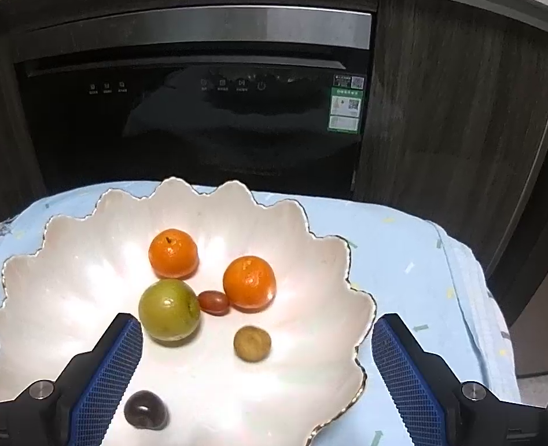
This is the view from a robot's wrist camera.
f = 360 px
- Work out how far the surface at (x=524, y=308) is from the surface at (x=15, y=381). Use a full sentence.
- The distance from the surface at (x=524, y=308) to the surface at (x=15, y=381) is 720 millimeters.
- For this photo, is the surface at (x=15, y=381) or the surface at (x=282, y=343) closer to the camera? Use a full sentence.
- Between the surface at (x=15, y=381) and the surface at (x=282, y=343), the one that comes first in depth is the surface at (x=15, y=381).
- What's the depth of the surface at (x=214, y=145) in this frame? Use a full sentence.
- In this image, the depth of the surface at (x=214, y=145) is roughly 535 millimeters.
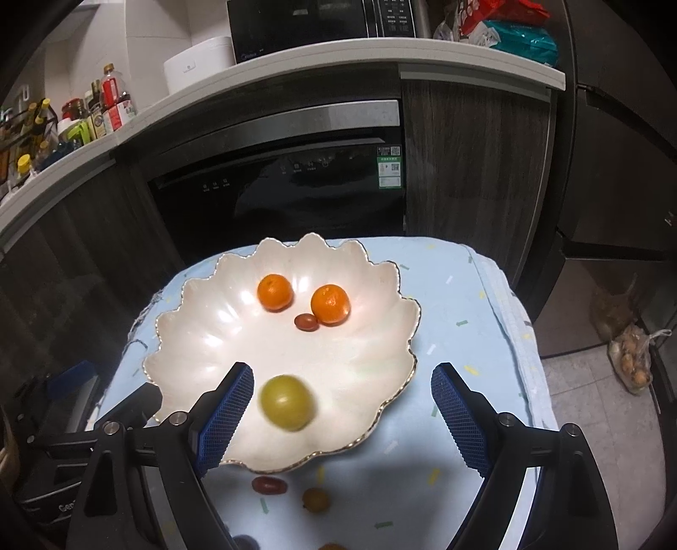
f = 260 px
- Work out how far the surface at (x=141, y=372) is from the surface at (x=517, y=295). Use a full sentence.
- The distance from the surface at (x=141, y=372) to the surface at (x=517, y=295) is 852 millimeters.
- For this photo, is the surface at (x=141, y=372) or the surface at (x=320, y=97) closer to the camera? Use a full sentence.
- Between the surface at (x=141, y=372) and the surface at (x=320, y=97), the one that comes first in depth is the surface at (x=141, y=372).
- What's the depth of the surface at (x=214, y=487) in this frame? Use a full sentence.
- In this image, the depth of the surface at (x=214, y=487) is roughly 172 millimeters.
